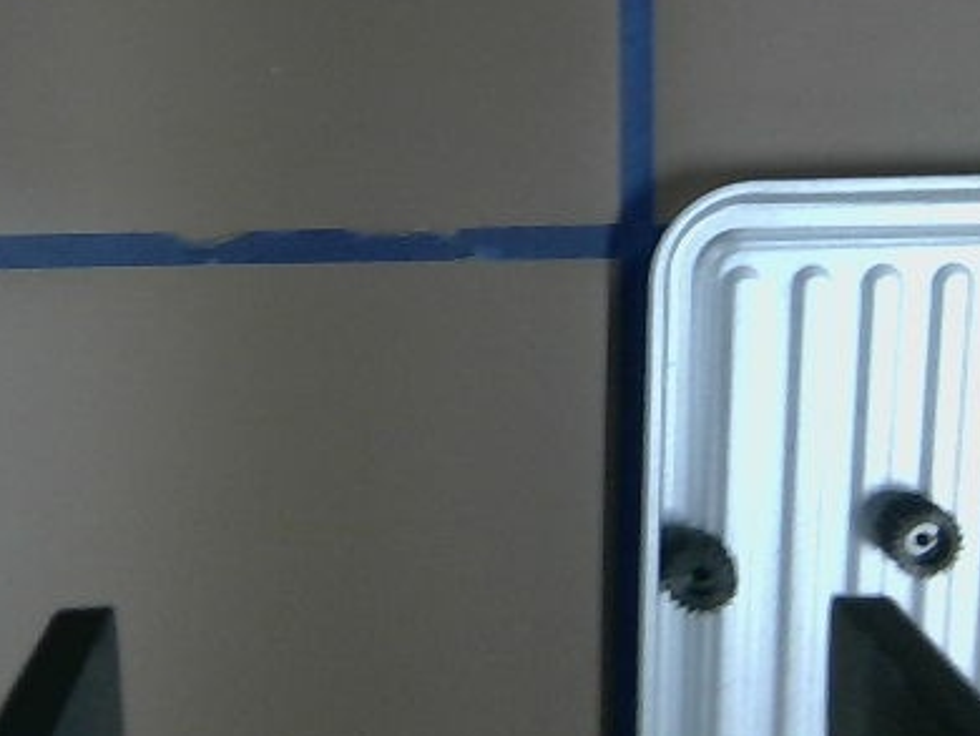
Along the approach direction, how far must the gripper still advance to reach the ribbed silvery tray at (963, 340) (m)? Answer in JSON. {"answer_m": 0.181}
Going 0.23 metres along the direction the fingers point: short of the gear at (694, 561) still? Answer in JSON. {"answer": false}
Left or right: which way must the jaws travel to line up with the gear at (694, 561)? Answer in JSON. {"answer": "right"}
